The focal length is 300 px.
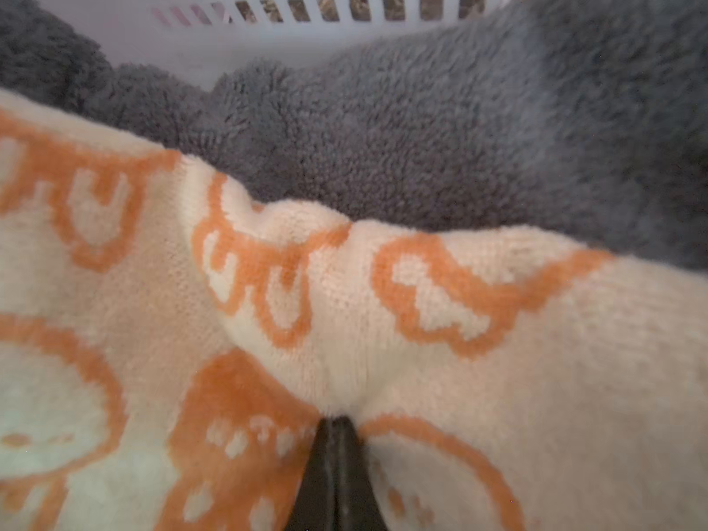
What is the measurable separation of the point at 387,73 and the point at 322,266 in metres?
0.044

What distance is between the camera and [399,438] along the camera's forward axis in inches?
2.75

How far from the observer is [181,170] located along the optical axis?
0.069 metres

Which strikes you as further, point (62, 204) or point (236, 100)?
point (236, 100)

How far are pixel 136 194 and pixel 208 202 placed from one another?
0.048 ft

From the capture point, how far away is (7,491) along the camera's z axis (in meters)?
0.059

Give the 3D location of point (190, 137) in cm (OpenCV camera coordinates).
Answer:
(-4.7, -3.4, 8.2)

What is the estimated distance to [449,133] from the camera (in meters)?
0.067

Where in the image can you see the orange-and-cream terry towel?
(563, 367)

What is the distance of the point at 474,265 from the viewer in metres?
0.059

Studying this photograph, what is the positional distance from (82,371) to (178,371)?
19 millimetres

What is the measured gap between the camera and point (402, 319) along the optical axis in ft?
0.208

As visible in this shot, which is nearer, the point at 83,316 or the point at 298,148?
the point at 83,316

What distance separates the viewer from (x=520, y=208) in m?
0.065

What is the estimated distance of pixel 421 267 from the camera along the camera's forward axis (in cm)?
6.2

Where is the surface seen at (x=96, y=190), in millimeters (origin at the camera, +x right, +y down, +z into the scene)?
(-53, -14, 58)

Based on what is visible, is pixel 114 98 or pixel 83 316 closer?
pixel 83 316

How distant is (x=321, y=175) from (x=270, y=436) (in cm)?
6.8
